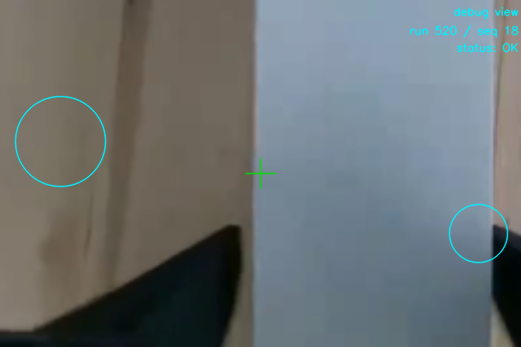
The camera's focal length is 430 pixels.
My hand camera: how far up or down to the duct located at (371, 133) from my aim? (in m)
0.03 m up.
